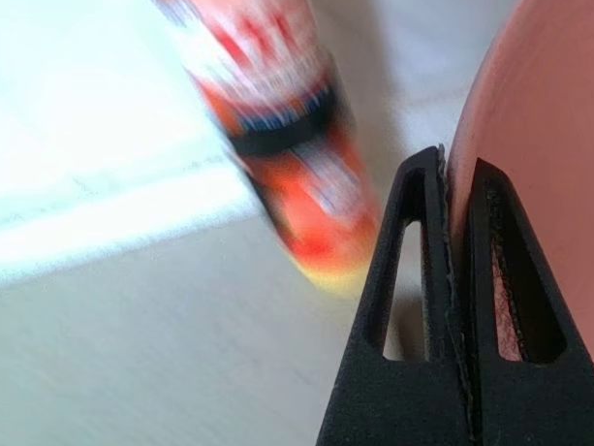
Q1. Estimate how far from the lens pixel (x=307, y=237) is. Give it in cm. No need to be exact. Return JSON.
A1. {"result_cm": 32}

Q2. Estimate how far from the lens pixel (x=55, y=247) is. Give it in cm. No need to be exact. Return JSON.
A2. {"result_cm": 43}

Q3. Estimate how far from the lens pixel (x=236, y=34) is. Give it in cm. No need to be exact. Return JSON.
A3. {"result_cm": 24}

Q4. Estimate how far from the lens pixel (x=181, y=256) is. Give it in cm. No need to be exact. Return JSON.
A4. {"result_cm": 40}

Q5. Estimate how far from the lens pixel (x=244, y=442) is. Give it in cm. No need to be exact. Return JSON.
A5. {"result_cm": 30}

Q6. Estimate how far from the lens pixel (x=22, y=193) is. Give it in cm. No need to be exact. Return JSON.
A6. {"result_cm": 41}

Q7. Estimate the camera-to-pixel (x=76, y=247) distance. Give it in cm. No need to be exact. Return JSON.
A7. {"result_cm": 43}

